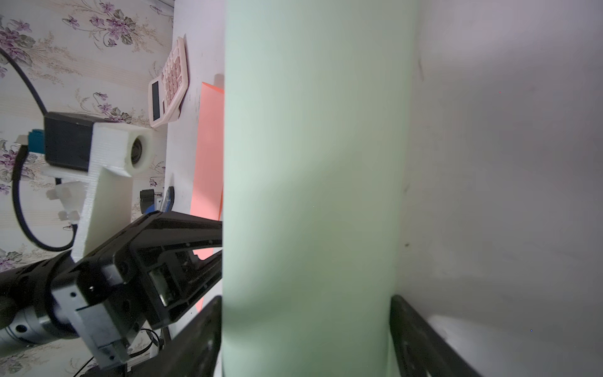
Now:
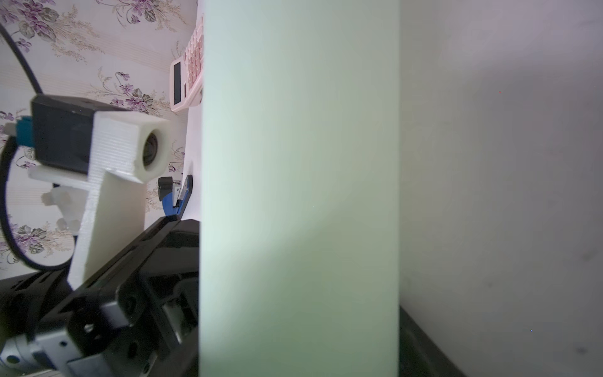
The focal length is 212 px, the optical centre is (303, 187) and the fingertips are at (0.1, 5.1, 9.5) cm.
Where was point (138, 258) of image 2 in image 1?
[129, 236]
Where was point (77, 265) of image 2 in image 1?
[78, 244]
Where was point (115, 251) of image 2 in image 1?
[108, 236]
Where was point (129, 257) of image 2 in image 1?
[121, 237]
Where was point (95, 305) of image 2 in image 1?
[96, 268]
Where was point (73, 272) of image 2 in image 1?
[74, 250]
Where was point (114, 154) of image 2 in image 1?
[109, 154]
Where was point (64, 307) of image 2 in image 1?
[72, 269]
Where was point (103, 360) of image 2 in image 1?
[104, 309]
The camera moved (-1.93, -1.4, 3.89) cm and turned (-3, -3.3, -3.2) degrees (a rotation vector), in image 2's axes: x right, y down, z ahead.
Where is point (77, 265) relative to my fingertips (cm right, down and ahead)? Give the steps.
Match in image 1: (78, 244)
Lens distortion: small
Without the rotation = (78, 244) rotated by (3, 3.3, 3.2) degrees = (102, 218)
Shift in y = 218 - 265 = -47 px
Pixels from centre = 218 - 187 = 31 px
Depth = (focal length * move down - pixels from centre * move ahead) / shift = (212 * (-1.4) - 31 * 3.89) / (-47) = (-296.8 - 120.59) / (-47) = -417.39 / (-47) = 8.9 cm
Right of the camera: about -9.5 cm
Down from the camera: about 3.1 cm
Offset = (right, down, depth) - fingertips = (-9.5, 3.1, 8.9) - (0.1, 5.1, 9.5) = (-9.6, -2.0, -0.6) cm
Would closing now pinch that exact spot? no
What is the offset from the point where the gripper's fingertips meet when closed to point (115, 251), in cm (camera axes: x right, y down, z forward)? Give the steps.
Match in image 1: (108, 236)
Lens distortion: small
Without the rotation = (108, 236) rotated by (3, 3.3, 3.2) degrees = (129, 212)
Shift in y = 212 - 251 = -39 px
Pixels from centre = 212 - 187 = 25 px
Depth = (focal length * move down - pixels from centre * move ahead) / shift = (212 * (-1.4) - 25 * 3.89) / (-39) = (-296.8 - 97.25) / (-39) = -394.05 / (-39) = 10.1 cm
Right of the camera: about -9.0 cm
Down from the camera: about 2.9 cm
Offset = (right, down, depth) - fingertips = (-9.0, 2.9, 10.1) - (0.1, 5.1, 9.5) = (-9.1, -2.2, 0.6) cm
Would closing now pinch that exact spot? no
